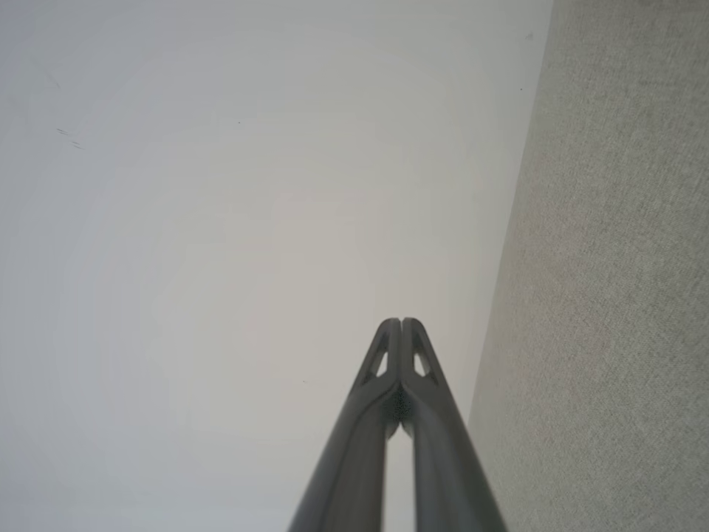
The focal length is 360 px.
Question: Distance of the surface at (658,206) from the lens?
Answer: 15 cm

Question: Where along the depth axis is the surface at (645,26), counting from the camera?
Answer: 16 cm

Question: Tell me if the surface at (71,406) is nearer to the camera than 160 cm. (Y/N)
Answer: Y

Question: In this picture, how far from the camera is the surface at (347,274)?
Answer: 57 cm

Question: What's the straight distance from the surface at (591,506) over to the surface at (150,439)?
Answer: 73 cm

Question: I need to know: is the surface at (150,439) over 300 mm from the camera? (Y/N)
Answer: Y

